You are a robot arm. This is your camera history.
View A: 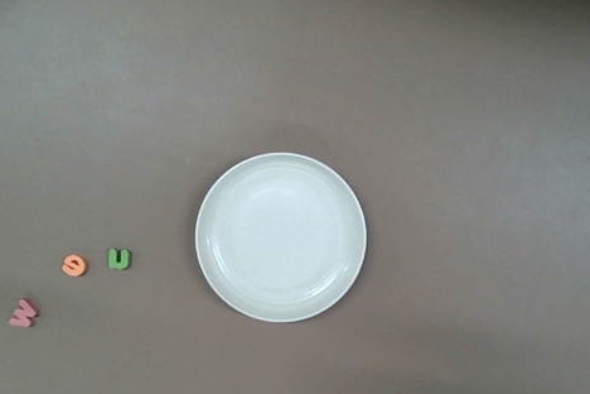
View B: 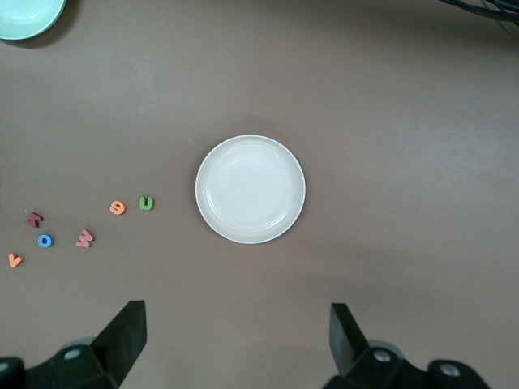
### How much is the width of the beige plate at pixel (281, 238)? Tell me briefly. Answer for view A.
0.202m or so.

